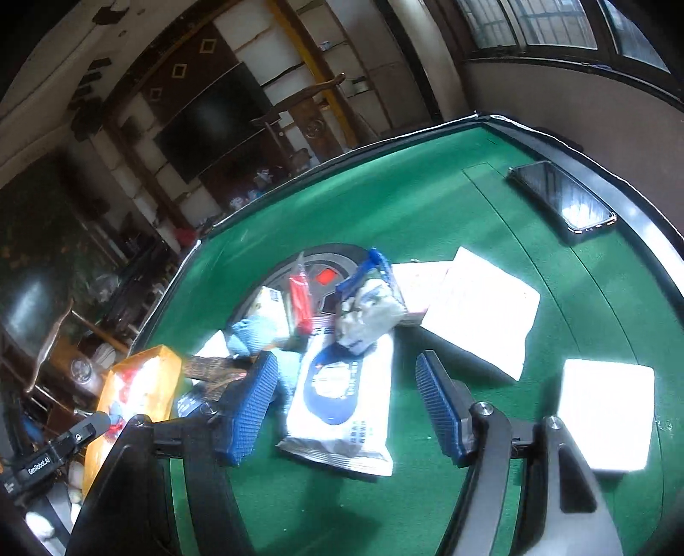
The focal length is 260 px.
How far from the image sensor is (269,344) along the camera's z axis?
19.8 cm

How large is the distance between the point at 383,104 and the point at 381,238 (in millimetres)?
1998

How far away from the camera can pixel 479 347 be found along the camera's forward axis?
0.144m

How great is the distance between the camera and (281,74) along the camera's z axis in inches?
62.50

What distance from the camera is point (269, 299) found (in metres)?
0.252

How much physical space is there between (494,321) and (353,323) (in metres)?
0.094

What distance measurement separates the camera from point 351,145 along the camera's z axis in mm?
2014

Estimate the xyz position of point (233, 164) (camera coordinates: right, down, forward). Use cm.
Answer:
(-106.6, -121.8, 217.6)

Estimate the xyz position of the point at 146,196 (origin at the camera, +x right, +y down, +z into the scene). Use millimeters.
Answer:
(-2307, -1102, 2285)

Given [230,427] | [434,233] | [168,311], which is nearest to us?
[230,427]

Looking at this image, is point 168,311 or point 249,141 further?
point 249,141

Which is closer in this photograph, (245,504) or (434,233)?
(245,504)

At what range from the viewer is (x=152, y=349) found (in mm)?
307

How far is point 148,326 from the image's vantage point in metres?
0.474

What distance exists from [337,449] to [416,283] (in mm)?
132

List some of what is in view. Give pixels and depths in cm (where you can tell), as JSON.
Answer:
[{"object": "white block", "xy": [607, 419]}, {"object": "phone", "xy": [560, 197], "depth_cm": 20.2}, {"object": "white-and-blue wipes pack", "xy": [342, 402], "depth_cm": 16.2}]

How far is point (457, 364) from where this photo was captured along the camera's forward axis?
0.549 feet

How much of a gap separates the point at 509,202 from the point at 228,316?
39.4 cm
